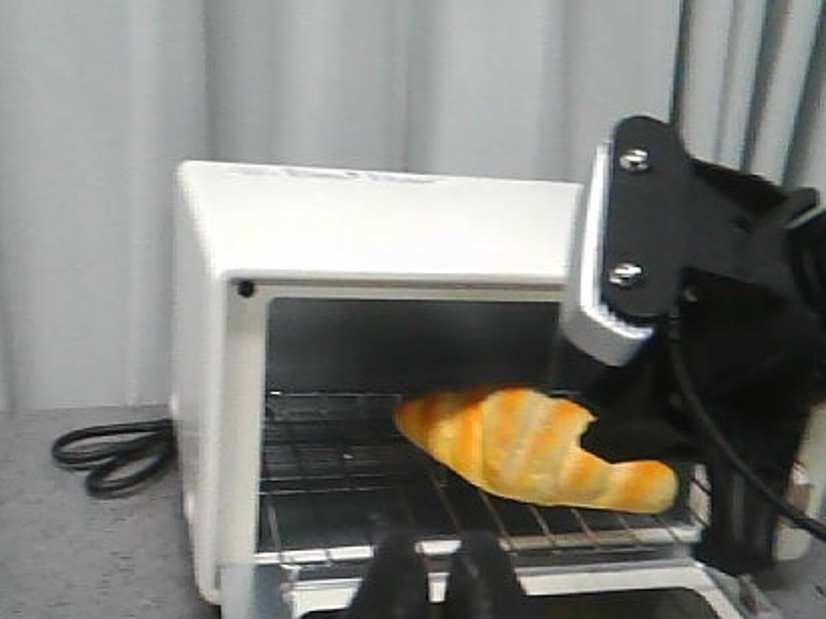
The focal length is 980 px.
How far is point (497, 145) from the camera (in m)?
0.766
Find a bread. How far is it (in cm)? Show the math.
Location: (509, 439)
Opposite edges: (396, 406), (675, 490)
Size in pixels = sqrt((675 - 396)^2 + (490 - 406)^2) = 291 px
True size ≈ 15.9 cm
Distance from the camera = focal length * true size / size in pixels = 980 * 15.9 / 291 = 53.5 cm
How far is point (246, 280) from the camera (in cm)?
43.6
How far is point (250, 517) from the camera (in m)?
0.485
